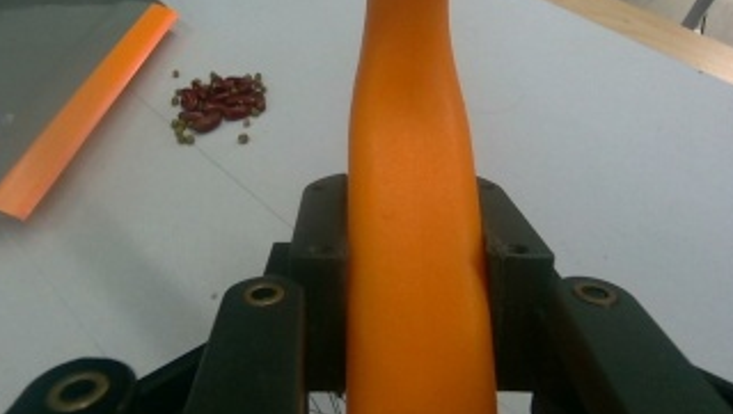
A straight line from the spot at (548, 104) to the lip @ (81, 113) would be 0.27 m long.
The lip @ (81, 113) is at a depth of 0.25 m.
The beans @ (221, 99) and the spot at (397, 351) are 0.24 m apart.
